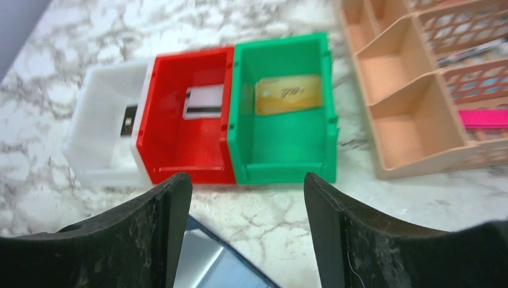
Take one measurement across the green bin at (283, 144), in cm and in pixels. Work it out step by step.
Physical size ≈ 18.6 cm
Opposite edges: (280, 39), (283, 182)
Apparent size = √((283 − 280)² + (182 − 39)²) = 143 px
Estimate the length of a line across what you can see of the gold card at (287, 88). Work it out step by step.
Physical size ≈ 5.6 cm
Opposite edges: (286, 76), (289, 111)
Apparent size = √((289 − 286)² + (111 − 76)²) = 35 px
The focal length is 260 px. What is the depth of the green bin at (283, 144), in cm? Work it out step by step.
Distance from the camera = focal length × physical size / apparent size = 260 × 18.6 / 143 = 33.8 cm
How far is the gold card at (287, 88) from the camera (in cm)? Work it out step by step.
Distance from the camera = focal length × physical size / apparent size = 260 × 5.6 / 35 = 41.6 cm
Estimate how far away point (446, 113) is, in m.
0.272
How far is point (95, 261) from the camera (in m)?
0.061
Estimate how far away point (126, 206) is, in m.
0.095
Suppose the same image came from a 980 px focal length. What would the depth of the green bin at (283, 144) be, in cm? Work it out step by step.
Distance from the camera = focal length × physical size / apparent size = 980 × 18.6 / 143 = 127.5 cm
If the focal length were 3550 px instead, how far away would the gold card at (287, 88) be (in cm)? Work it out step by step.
Distance from the camera = focal length × physical size / apparent size = 3550 × 5.6 / 35 = 568.0 cm
